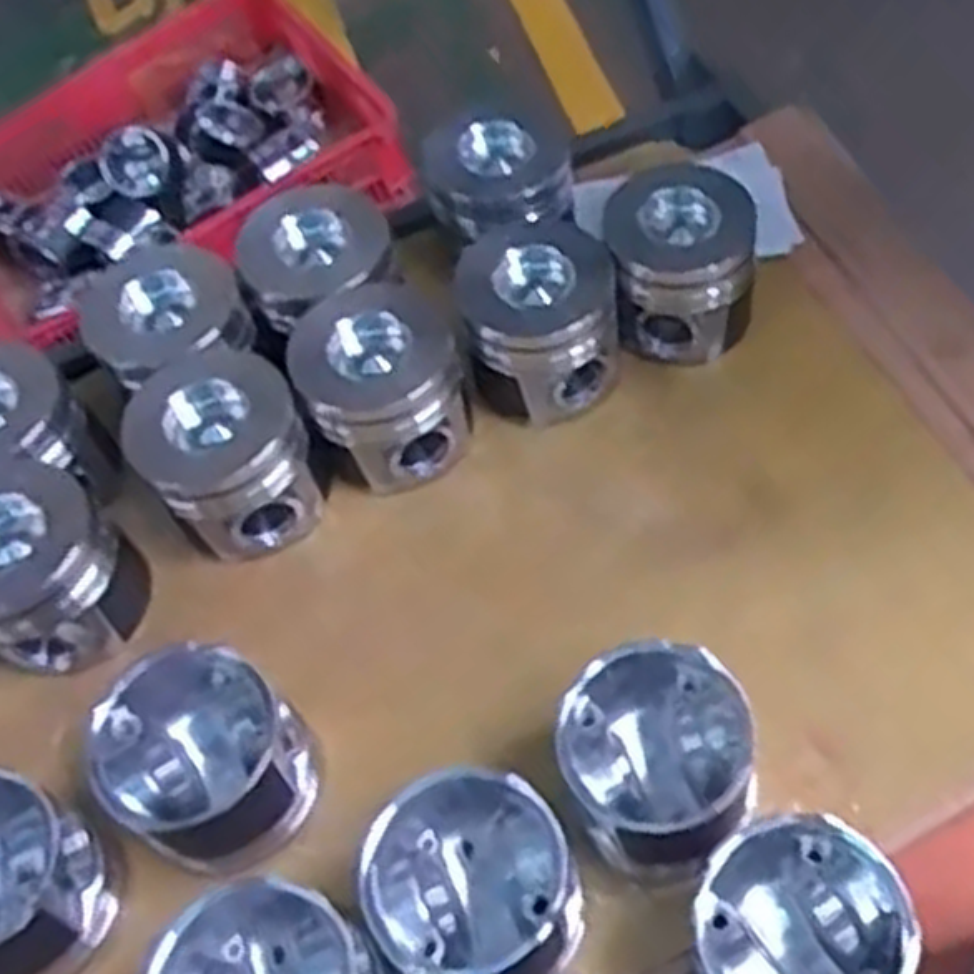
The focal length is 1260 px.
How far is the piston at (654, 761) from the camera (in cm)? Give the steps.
Edges: (654, 640), (654, 885)
True size ≈ 12.2 cm
Size in the image = 885 − 640 = 245 px
Distance = focal length × true size ÷ size in the image = 1260 × 12.2 ÷ 245 = 62.7 cm
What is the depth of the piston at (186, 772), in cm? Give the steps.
Edges: (118, 677), (284, 843)
True size ≈ 12.1 cm
Size in the image = √((284 − 118)² + (843 − 677)²) = 235 px
Distance = focal length × true size ÷ size in the image = 1260 × 12.1 ÷ 235 = 64.9 cm
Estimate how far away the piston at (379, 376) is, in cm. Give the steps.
Edges: (340, 292), (434, 479)
True size ≈ 12.9 cm
Size in the image = √((434 − 340)² + (479 − 292)²) = 209 px
Distance = focal length × true size ÷ size in the image = 1260 × 12.9 ÷ 209 = 77.8 cm
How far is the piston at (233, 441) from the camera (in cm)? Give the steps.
Edges: (177, 360), (272, 553)
True size ≈ 12.9 cm
Size in the image = √((272 − 177)² + (553 − 360)²) = 215 px
Distance = focal length × true size ÷ size in the image = 1260 × 12.9 ÷ 215 = 75.6 cm
